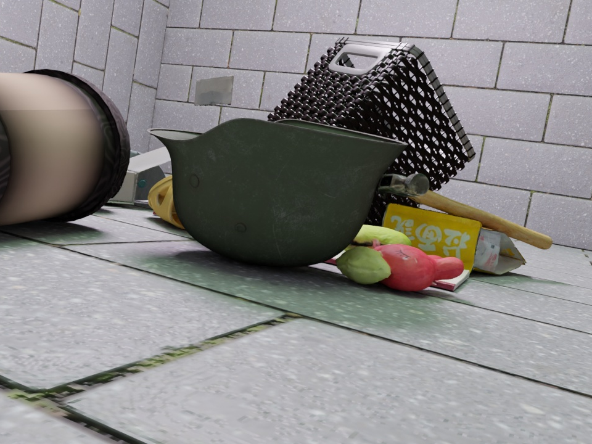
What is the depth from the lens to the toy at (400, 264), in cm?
59.5
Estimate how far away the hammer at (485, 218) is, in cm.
88.1
